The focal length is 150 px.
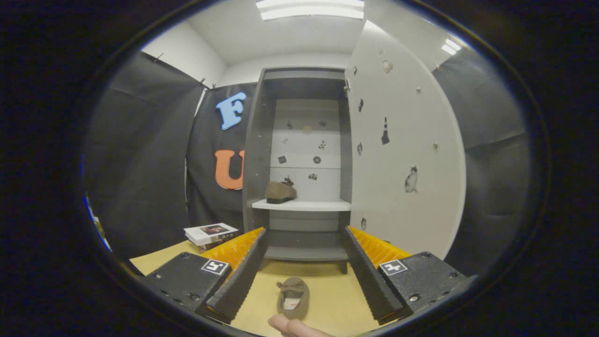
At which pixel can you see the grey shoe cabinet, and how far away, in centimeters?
(303, 140), 76.2 centimeters

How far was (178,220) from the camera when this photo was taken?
2.644ft

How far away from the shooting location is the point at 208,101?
1013 mm

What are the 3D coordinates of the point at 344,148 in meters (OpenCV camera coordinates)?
(0.185, -0.137, 0.679)

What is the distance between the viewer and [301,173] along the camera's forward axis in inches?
29.46

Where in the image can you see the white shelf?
[318,205]

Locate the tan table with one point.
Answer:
(327,290)

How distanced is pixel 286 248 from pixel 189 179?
0.977 m

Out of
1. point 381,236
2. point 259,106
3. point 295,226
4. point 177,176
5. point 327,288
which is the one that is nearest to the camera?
point 381,236

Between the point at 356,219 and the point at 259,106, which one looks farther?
the point at 259,106

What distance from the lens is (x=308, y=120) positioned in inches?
30.34

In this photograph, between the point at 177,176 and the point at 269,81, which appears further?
the point at 177,176

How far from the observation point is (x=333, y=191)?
29.04 inches

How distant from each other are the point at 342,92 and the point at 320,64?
1362mm

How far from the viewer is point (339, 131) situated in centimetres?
76.0

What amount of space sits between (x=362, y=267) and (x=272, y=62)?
7.607 ft

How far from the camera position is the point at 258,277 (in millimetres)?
422

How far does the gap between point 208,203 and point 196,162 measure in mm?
369

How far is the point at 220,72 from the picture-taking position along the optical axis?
4.923 feet

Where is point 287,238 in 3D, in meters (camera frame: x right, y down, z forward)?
(-0.071, 0.315, 0.611)
